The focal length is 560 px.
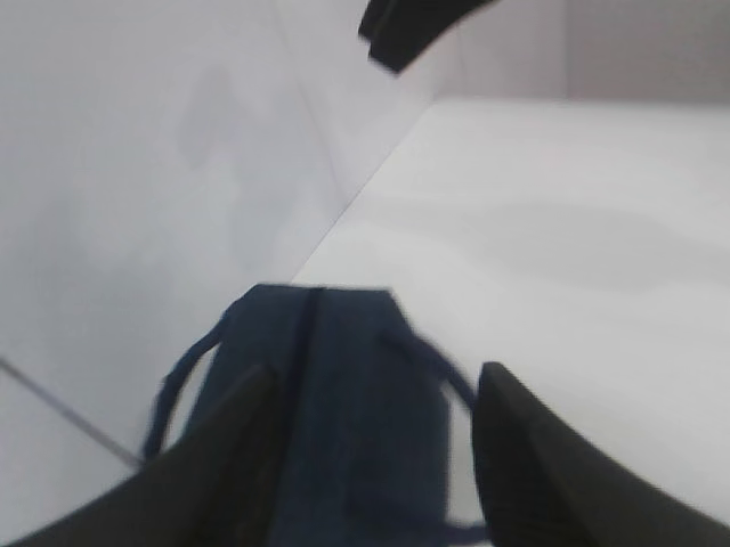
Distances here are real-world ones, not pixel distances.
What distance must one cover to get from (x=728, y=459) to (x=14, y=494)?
0.545m

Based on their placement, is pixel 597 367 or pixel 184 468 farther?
pixel 597 367

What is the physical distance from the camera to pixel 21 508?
433 mm

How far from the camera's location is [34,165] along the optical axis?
14.40 inches

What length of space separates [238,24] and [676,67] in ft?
1.791

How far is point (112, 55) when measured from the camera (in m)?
0.392

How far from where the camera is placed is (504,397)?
0.335 feet

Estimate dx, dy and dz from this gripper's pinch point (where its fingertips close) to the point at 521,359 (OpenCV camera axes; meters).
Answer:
(0.143, 0.061, 0.403)

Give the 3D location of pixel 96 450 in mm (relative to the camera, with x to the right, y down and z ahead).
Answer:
(-226, 165, 477)

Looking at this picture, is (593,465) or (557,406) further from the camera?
(557,406)

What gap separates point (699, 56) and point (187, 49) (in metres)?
0.603

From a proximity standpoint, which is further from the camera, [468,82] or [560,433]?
[468,82]

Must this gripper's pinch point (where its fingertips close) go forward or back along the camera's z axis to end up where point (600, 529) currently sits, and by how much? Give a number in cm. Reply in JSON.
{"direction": "back", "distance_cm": 5.7}

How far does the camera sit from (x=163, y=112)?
43.9 cm

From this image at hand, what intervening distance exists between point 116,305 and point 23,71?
0.184 metres

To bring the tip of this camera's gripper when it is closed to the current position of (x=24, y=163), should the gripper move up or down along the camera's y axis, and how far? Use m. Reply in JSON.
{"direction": "up", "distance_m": 0.094}

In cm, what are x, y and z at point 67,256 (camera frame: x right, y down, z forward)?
(-21.1, 0.1, 40.2)

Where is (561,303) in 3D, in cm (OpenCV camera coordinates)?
(19.7, 4.8, 56.3)

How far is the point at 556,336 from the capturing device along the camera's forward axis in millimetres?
540

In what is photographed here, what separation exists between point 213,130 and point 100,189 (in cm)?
11.6

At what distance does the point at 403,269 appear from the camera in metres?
0.626

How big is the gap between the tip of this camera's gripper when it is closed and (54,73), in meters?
0.349

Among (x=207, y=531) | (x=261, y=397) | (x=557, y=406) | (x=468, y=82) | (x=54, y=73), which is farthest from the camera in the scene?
(x=468, y=82)

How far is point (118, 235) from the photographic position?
1.416 ft

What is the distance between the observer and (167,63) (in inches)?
16.96

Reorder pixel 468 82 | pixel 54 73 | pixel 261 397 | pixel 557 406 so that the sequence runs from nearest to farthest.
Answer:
pixel 261 397 < pixel 54 73 < pixel 557 406 < pixel 468 82
